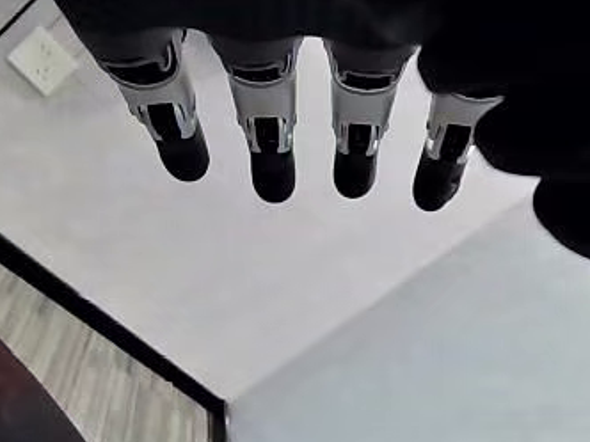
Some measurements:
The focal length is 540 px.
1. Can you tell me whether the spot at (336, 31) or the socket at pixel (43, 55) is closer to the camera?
spot at (336, 31)
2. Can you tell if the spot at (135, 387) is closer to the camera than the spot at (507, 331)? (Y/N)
N
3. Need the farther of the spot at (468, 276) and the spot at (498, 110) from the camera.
spot at (468, 276)
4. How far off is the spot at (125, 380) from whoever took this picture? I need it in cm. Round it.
121
